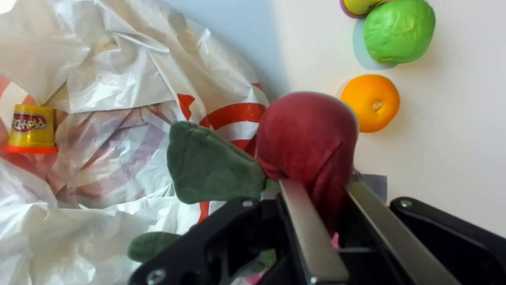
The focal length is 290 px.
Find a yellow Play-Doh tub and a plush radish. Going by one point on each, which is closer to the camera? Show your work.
Yellow Play-Doh tub: pixel (31, 128), depth ≈ 34.0 cm
Plush radish: pixel (308, 135), depth ≈ 12.7 cm
Depths: 12.7 < 34.0
Closer to the camera: plush radish
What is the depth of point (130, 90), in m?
0.342
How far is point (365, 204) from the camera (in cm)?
11.4
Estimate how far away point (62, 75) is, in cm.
34.7
